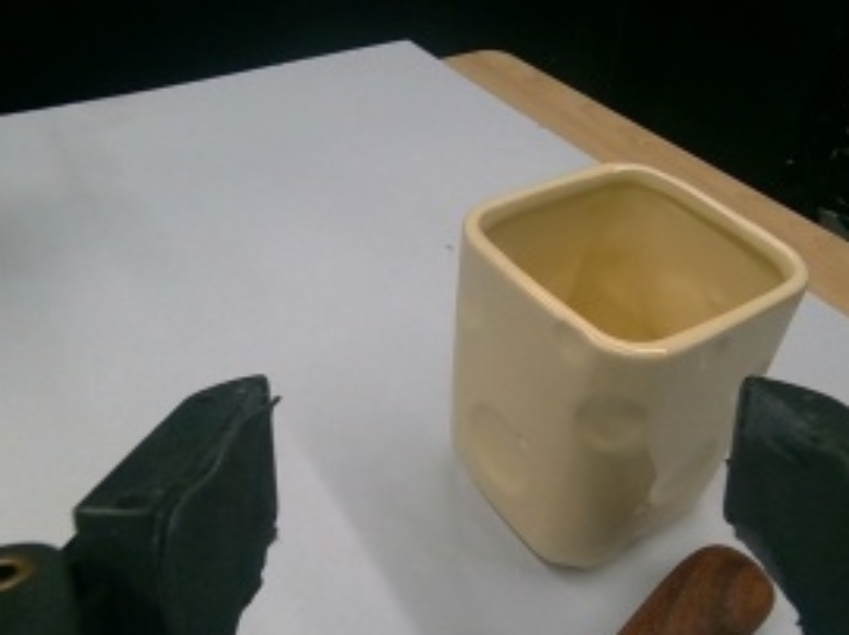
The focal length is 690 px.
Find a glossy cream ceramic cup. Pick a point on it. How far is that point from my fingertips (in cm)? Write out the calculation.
Where the fingertips would meet: pixel (499, 413), depth ≈ 11.2 cm
Glossy cream ceramic cup: pixel (630, 293), depth ≈ 25.1 cm
Forward = object depth − fingertip depth = 25.1 − 11.2 = 13.9 cm
Right of the fingertips ≈ 5.9 cm
Down from the fingertips ≈ -3.6 cm
Straight-line distance = √(forward² + right² + down²) = √(13.9² + 5.9² + (-3.6)²) = 15.5 cm
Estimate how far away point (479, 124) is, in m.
0.503
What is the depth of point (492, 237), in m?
0.217
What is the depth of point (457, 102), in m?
0.527
